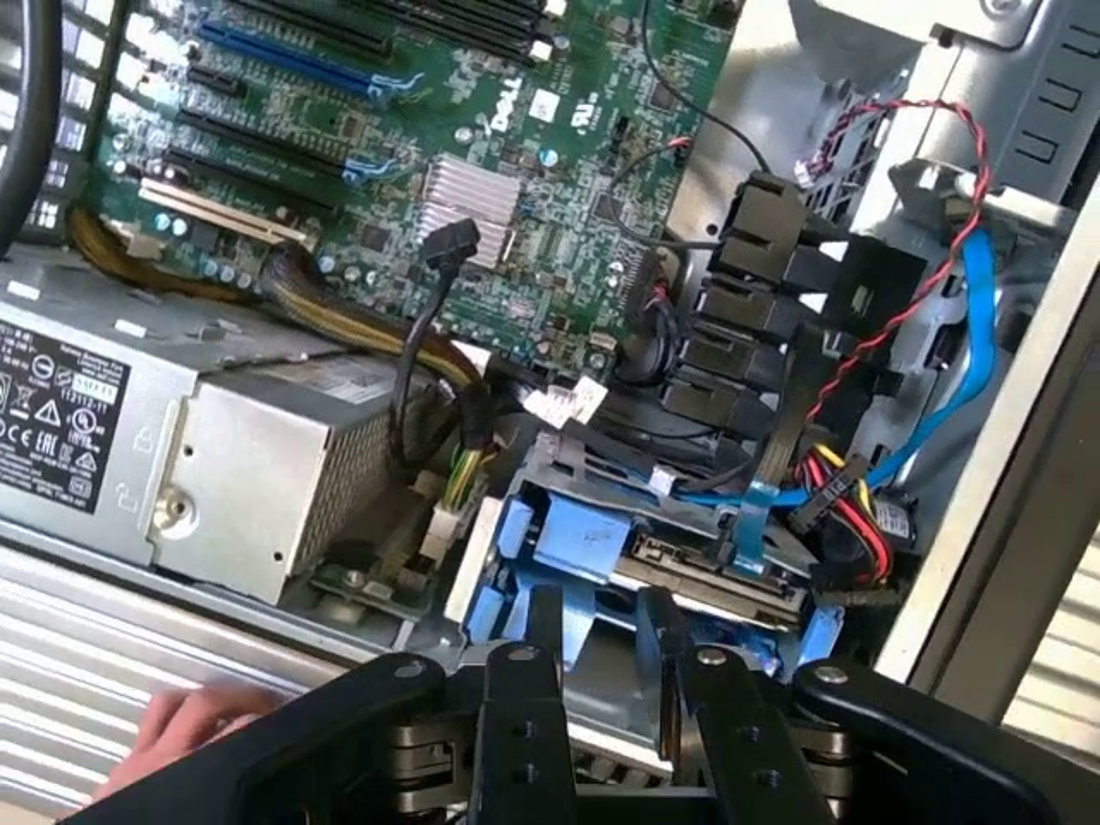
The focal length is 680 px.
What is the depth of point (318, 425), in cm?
20.8
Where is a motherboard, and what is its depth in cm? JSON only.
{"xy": [341, 128], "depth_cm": 33.9}
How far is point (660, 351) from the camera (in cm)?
33.4
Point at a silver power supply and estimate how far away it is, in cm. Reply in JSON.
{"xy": [196, 439], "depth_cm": 21.0}
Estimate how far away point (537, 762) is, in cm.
7.9
